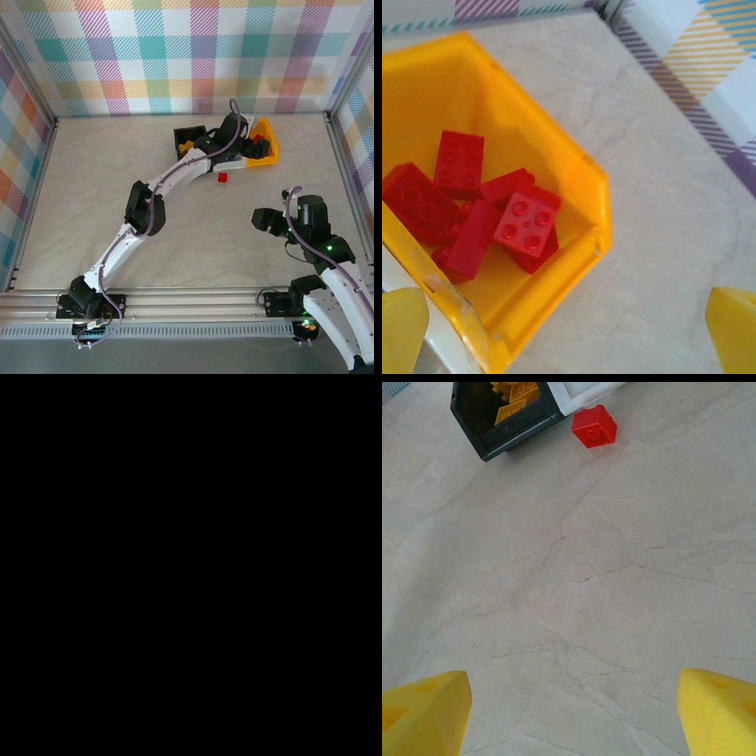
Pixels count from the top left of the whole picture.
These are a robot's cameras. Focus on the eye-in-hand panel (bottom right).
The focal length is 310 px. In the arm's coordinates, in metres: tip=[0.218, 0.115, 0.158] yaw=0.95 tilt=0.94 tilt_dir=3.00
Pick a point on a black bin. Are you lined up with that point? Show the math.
Black bin: at (517, 434)
Where the gripper would land if it went straight down: (689, 680)
Offset right in the picture ≈ -0.138 m
Offset up in the picture ≈ 0.257 m
Picture right, in the arm's axes = (cos(yaw), sin(yaw)) = (cos(0.95), sin(0.95)) = (0.582, 0.813)
Picture up, in the arm's axes = (-sin(yaw), cos(yaw)) = (-0.813, 0.582)
Move = offset right · picture right + offset up · picture up = -0.138 · (0.582, 0.813) + 0.257 · (-0.813, 0.582) = (-0.289, 0.037) m
New position = tip + move = (0.218, 0.115) + (-0.289, 0.037) = (-0.071, 0.152) m
Length of the move = √((-0.289)² + 0.037²) = 0.291 m
Lined up (within 0.02 m)? 0.291 ≥ 0.02, so no
